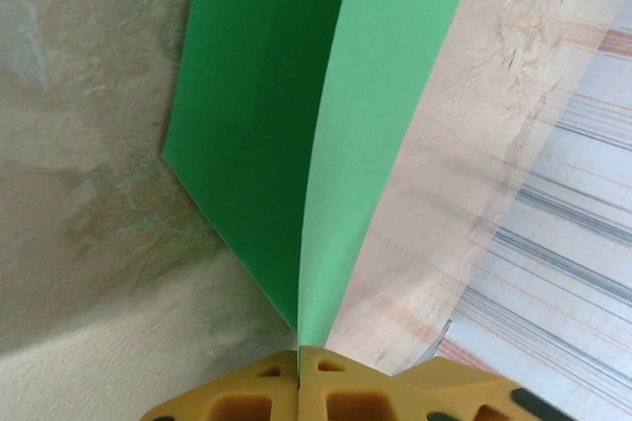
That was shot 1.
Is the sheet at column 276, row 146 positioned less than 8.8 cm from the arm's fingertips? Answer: yes
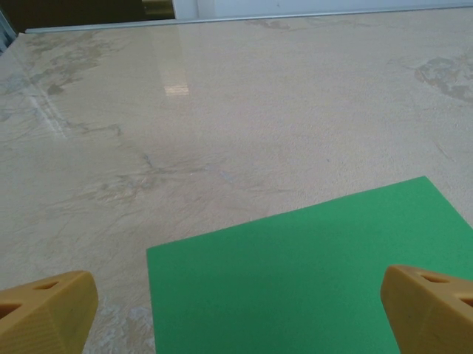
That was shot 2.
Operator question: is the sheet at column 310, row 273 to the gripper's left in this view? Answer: no
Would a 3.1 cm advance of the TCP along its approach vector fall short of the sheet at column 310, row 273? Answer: yes
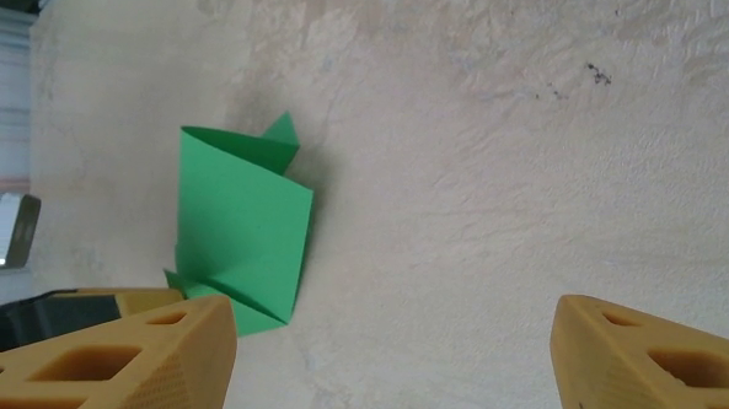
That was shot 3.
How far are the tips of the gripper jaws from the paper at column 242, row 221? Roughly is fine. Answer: roughly 22 cm
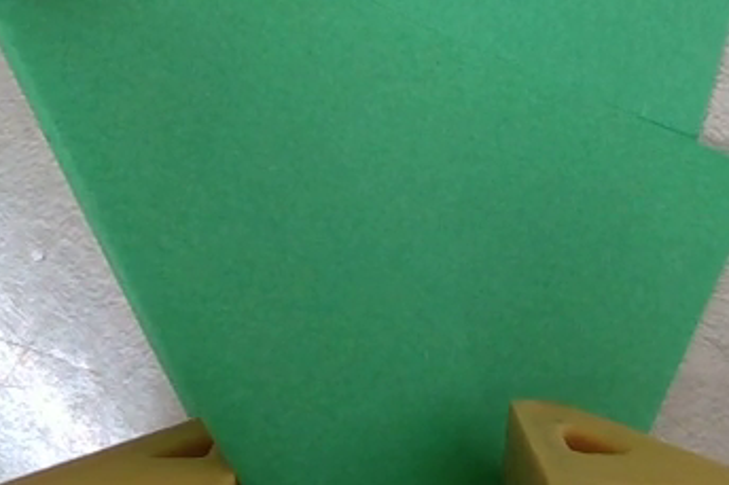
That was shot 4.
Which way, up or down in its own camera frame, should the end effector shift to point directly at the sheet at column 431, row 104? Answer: Direction: up.
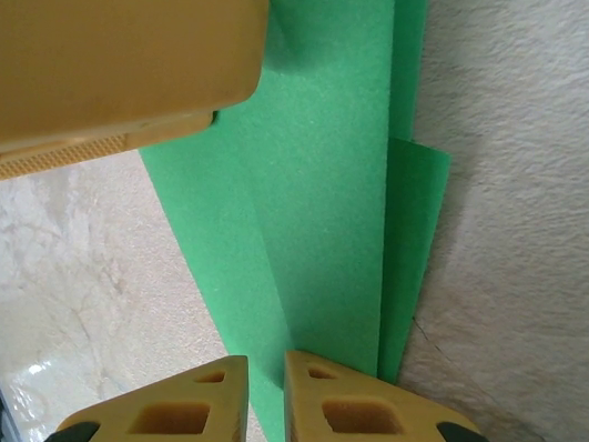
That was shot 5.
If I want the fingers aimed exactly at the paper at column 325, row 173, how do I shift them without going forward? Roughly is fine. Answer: You'd go 1 cm right and 4 cm up.
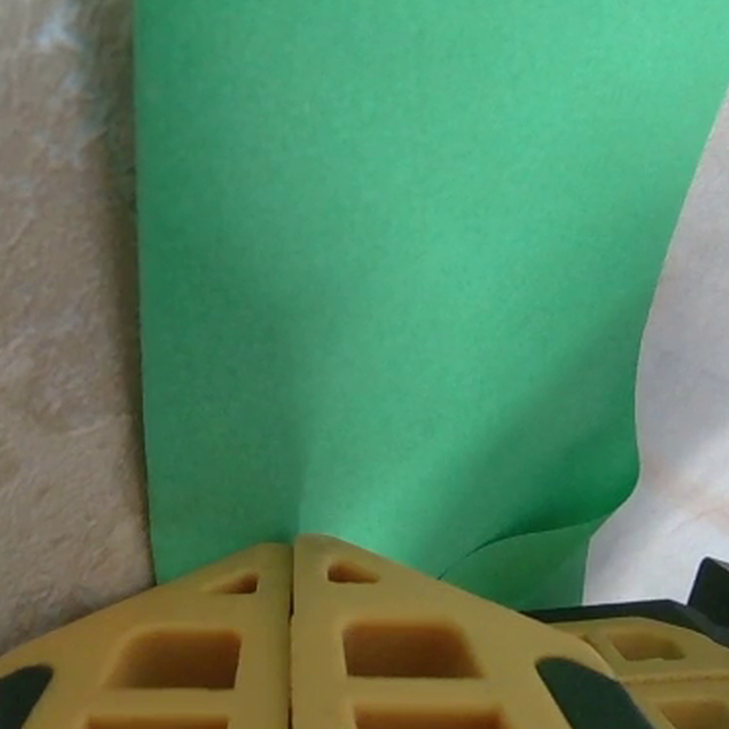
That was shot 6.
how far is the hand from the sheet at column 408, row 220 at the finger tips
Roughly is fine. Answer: I estimate 5 cm.
